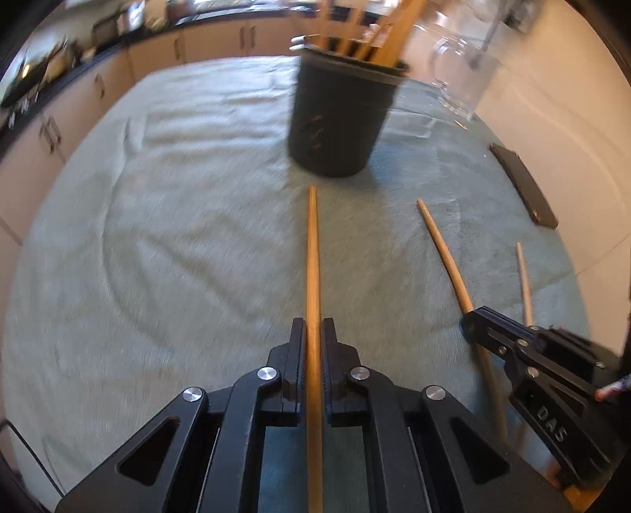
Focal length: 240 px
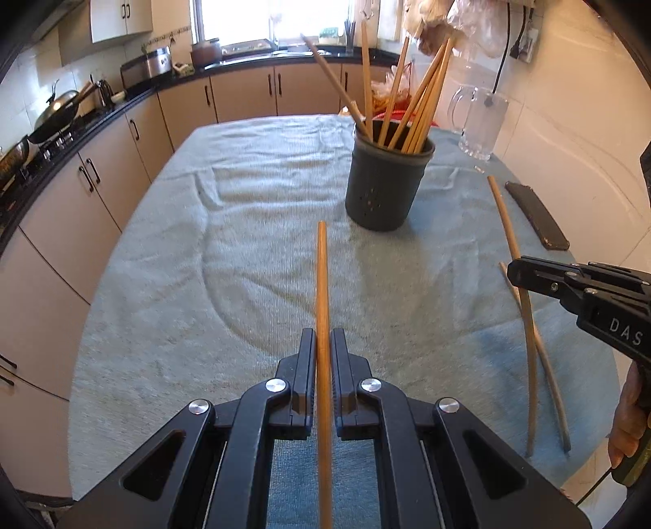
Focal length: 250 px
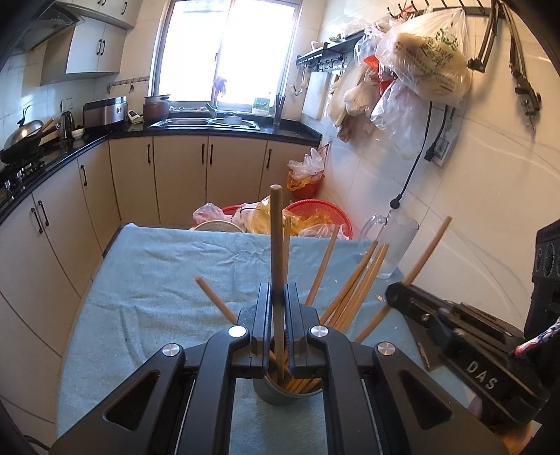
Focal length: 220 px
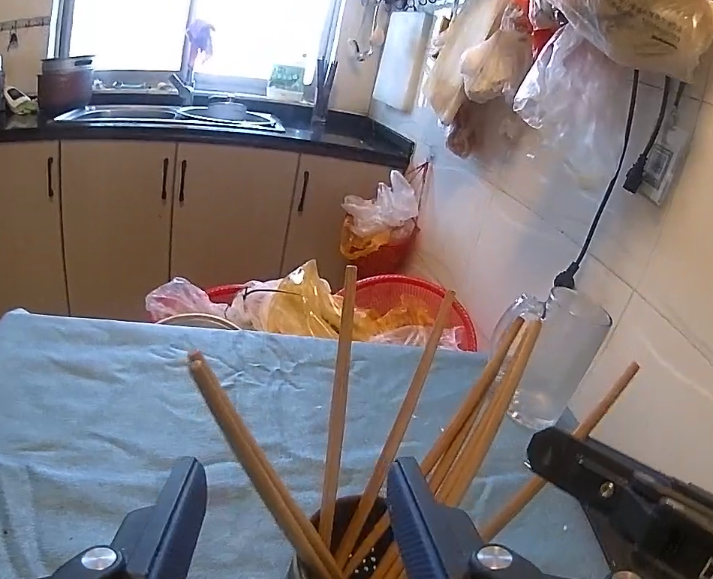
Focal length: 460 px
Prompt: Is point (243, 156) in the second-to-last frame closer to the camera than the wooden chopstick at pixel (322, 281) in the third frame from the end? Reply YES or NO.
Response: NO

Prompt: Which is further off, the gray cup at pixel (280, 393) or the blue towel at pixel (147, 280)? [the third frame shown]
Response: the blue towel

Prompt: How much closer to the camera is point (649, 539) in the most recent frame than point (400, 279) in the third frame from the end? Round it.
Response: 14 centimetres

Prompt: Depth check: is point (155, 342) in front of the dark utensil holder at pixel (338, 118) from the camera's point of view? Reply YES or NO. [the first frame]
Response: YES

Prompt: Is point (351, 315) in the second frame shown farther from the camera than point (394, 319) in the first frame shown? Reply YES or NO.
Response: YES

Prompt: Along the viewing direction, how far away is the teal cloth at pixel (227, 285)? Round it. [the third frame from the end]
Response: 22 centimetres

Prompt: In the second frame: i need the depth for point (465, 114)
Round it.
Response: 40 centimetres

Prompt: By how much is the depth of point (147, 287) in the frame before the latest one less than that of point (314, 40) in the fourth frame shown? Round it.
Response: 140 centimetres

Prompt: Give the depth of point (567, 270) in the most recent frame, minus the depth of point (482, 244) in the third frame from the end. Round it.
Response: 42 centimetres

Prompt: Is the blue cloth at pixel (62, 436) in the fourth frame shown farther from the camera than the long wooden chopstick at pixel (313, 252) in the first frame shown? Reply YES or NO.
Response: YES

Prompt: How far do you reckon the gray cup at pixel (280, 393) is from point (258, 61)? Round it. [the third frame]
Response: 200 centimetres

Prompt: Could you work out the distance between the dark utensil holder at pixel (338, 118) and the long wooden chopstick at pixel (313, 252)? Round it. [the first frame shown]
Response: 9 centimetres

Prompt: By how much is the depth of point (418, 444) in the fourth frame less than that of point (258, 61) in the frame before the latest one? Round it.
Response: 95 centimetres

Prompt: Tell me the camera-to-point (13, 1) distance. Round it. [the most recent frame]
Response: 119 centimetres

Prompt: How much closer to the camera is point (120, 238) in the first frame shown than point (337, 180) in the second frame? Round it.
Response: 19 centimetres

